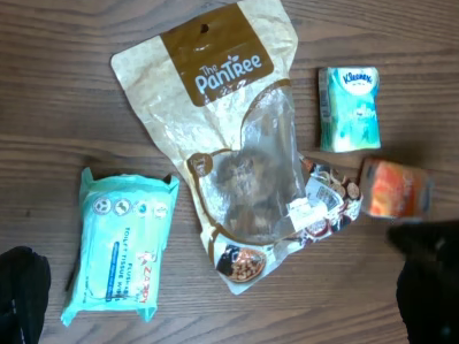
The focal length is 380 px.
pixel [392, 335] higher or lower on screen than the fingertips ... lower
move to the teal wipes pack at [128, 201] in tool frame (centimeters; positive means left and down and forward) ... [7, 10, 17]
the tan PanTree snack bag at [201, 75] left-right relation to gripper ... left
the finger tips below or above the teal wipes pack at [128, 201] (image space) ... below
